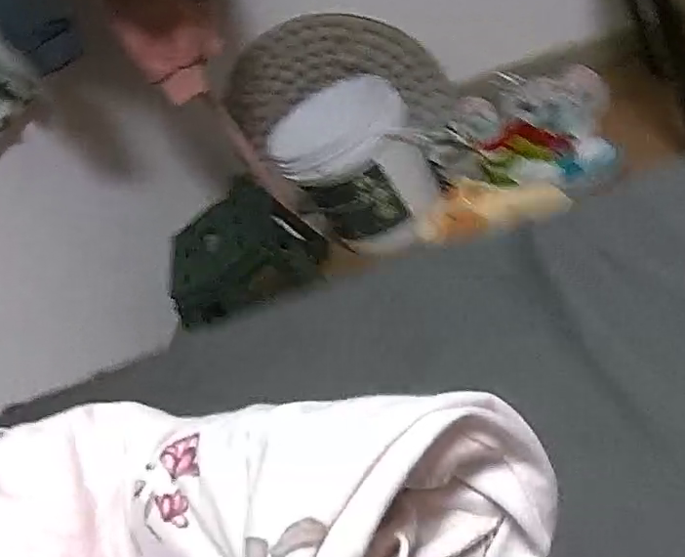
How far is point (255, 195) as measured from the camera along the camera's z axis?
1.310 meters

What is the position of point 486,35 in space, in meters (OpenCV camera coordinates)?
(0.296, -0.522, 1.457)

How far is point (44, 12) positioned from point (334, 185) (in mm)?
560

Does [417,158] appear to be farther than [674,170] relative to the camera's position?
Yes

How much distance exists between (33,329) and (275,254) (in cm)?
41.6

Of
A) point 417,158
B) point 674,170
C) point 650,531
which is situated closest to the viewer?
point 650,531

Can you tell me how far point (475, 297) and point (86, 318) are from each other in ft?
3.189

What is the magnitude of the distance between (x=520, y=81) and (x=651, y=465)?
1.242m

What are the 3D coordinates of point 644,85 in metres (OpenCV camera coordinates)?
(0.585, -0.404, 1.321)

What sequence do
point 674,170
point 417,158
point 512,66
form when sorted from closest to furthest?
point 674,170 → point 417,158 → point 512,66

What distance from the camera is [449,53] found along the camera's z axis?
1.499 metres

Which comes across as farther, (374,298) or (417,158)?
(417,158)

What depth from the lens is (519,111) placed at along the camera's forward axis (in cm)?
131.1

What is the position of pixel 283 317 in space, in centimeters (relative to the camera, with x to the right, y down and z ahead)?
(-4.0, 2.6, 49.6)

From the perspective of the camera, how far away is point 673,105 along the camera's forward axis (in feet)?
4.040

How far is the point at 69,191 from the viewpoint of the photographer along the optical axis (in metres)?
1.285

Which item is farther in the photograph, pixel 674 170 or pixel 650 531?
pixel 674 170

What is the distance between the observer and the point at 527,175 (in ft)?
3.956

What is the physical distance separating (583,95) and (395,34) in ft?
1.366

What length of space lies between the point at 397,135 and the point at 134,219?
55.1cm

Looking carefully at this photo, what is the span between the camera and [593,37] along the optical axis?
55.64 inches

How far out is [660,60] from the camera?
1294 mm

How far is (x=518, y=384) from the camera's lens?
346 millimetres
